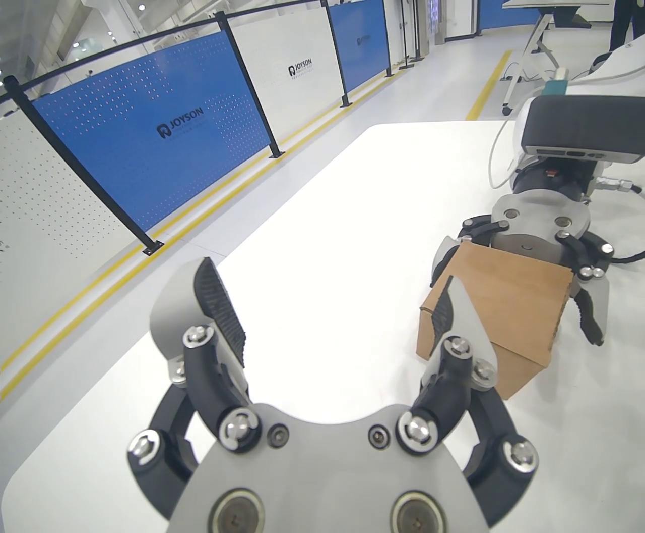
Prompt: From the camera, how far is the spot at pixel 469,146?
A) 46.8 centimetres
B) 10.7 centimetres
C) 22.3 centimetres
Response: A)

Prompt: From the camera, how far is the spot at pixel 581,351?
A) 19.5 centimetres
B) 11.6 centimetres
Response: A)

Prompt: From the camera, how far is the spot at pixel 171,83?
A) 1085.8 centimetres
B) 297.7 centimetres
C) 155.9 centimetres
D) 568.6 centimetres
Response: C)

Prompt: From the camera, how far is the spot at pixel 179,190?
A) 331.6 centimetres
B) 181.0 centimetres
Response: B)

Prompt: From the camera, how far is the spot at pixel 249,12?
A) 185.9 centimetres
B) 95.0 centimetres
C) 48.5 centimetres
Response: A)

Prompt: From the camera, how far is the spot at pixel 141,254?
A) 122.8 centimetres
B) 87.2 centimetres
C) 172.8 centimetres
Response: C)

